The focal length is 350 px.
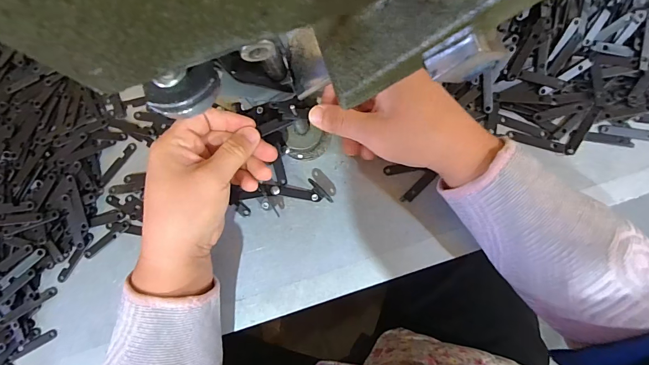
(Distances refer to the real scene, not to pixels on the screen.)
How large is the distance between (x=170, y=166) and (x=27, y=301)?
0.221 metres

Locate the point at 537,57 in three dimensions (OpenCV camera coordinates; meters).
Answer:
(0.187, -0.110, 0.308)

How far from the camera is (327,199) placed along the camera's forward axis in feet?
1.050

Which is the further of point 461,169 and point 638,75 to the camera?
point 638,75

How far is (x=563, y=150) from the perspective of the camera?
31.2 centimetres

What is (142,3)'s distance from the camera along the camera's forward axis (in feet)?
0.213

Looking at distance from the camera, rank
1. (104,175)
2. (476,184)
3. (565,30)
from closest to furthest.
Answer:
(476,184) < (565,30) < (104,175)

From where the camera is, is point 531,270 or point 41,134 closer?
point 531,270

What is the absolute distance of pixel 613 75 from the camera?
30.9 cm

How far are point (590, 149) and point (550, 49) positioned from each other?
9.6 centimetres

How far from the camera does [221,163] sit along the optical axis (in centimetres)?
24.7

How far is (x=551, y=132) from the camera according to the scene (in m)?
0.315

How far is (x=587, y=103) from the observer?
31.2 centimetres

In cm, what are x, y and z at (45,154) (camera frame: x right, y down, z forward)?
(-26.3, -2.6, 33.1)

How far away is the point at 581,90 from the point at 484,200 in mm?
166

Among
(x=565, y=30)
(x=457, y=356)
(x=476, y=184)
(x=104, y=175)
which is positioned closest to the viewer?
(x=476, y=184)

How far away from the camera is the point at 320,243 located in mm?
318

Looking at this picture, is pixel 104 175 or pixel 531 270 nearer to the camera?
pixel 531 270

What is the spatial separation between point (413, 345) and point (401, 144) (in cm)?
27.8

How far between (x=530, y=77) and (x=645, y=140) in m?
0.117

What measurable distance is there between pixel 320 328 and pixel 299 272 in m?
0.328

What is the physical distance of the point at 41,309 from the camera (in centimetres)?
32.6

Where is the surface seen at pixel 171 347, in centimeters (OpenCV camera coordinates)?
(-10.8, 11.6, 24.7)
